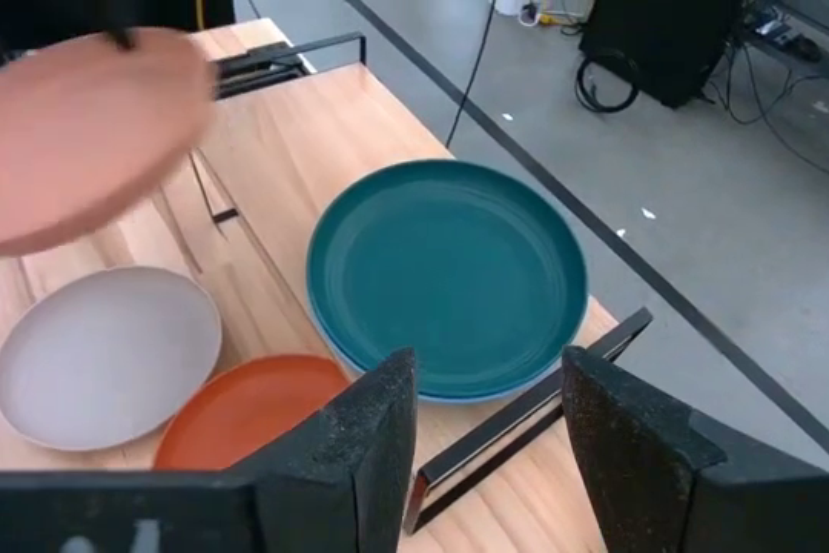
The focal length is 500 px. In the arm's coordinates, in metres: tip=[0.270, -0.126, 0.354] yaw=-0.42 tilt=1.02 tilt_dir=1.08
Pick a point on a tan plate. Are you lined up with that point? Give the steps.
Tan plate: at (85, 120)
Going straight down, the gripper lands: below the image
Gap right in the image: about -0.238 m
Gap up in the image: about 0.227 m
Image right, in the arm's axes = (cos(yaw), sin(yaw)) = (cos(-0.42), sin(-0.42)) = (0.913, -0.408)
Image up, in the arm's axes = (-sin(yaw), cos(yaw)) = (0.408, 0.913)
Move = gap right * image right + gap up * image up = -0.238 * (0.913, -0.408) + 0.227 * (0.408, 0.913) = (-0.125, 0.304) m
Goal = tip + move = (0.270, -0.126) + (-0.125, 0.304) = (0.145, 0.178) m
Distance to move = sqrt((-0.125)^2 + 0.304^2) = 0.329 m
Lined up (within 0.02 m)? 0.329 >= 0.02, so no
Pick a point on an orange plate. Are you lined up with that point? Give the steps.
Orange plate: at (255, 401)
Going straight down, the gripper lands: below the image
Gap right in the image: about -0.150 m
Gap up in the image: about 0.137 m
Image right, in the arm's axes = (cos(yaw), sin(yaw)) = (cos(-0.42), sin(-0.42)) = (0.913, -0.408)
Image up, in the arm's axes = (-sin(yaw), cos(yaw)) = (0.408, 0.913)
Move = gap right * image right + gap up * image up = -0.150 * (0.913, -0.408) + 0.137 * (0.408, 0.913) = (-0.081, 0.186) m
Goal = tip + move = (0.270, -0.126) + (-0.081, 0.186) = (0.189, 0.060) m
Distance to move = sqrt((-0.081)^2 + 0.186^2) = 0.203 m
Lined up (within 0.02 m)? 0.203 >= 0.02, so no
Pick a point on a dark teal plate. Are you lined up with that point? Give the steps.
Dark teal plate: at (449, 275)
Going straight down, the gripper lands: below the image
Gap right in the image: about 0.007 m
Gap up in the image: about 0.170 m
Image right, in the arm's axes = (cos(yaw), sin(yaw)) = (cos(-0.42), sin(-0.42)) = (0.913, -0.408)
Image up, in the arm's axes = (-sin(yaw), cos(yaw)) = (0.408, 0.913)
Move = gap right * image right + gap up * image up = 0.007 * (0.913, -0.408) + 0.170 * (0.408, 0.913) = (0.076, 0.152) m
Goal = tip + move = (0.270, -0.126) + (0.076, 0.152) = (0.346, 0.026) m
Distance to move = sqrt(0.076^2 + 0.152^2) = 0.170 m
Lined up (within 0.02 m)? 0.170 >= 0.02, so no
